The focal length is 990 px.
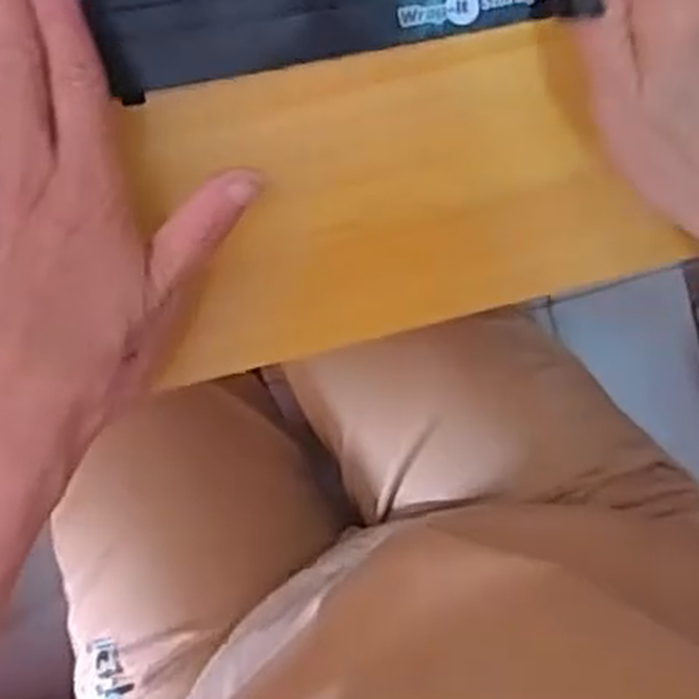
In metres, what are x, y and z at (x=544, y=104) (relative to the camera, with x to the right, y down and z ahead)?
(0.075, -0.094, 0.366)

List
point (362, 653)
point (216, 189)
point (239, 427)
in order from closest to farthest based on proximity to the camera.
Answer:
point (216, 189), point (362, 653), point (239, 427)

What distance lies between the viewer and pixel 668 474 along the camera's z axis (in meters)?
0.477

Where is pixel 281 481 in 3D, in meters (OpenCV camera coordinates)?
(-0.031, 0.062, 0.499)

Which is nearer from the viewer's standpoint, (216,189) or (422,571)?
(216,189)

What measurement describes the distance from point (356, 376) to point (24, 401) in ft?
0.573

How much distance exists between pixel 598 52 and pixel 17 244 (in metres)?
0.197

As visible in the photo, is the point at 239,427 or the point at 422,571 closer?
the point at 422,571

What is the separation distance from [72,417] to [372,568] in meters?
0.146

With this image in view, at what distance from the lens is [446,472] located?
0.466 m

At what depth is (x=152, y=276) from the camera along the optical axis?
1.071 ft

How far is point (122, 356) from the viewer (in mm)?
324

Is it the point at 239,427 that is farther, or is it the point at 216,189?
the point at 239,427

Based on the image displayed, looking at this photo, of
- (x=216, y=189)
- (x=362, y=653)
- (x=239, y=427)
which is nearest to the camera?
(x=216, y=189)

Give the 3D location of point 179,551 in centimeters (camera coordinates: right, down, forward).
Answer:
(-7.6, 9.0, 47.8)

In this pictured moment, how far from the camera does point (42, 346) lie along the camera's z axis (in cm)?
31.8

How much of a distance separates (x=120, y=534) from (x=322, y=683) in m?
0.141

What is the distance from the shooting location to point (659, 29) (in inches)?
11.92

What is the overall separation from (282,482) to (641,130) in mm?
264

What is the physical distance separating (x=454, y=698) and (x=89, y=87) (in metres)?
0.229

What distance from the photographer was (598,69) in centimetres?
31.3

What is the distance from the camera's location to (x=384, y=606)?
0.390 meters

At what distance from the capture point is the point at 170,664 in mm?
482
